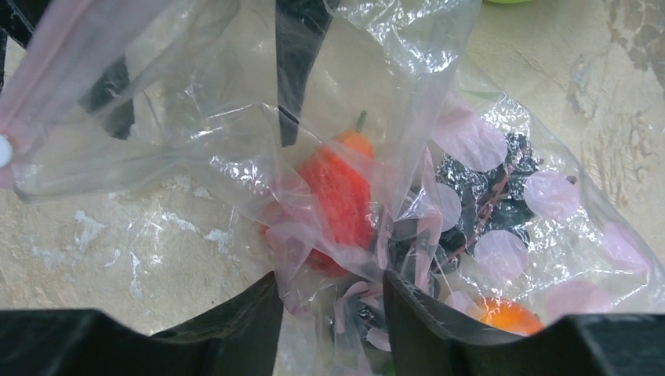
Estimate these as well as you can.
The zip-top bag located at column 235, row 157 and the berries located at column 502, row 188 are 6 inches apart.
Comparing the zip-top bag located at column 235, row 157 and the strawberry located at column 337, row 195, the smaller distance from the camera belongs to the strawberry.
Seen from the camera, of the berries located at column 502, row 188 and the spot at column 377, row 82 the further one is the spot at column 377, row 82.
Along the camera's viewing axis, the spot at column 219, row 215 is 8 inches out.
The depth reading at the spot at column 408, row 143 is 7 inches.
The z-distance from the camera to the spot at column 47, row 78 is 4 inches.
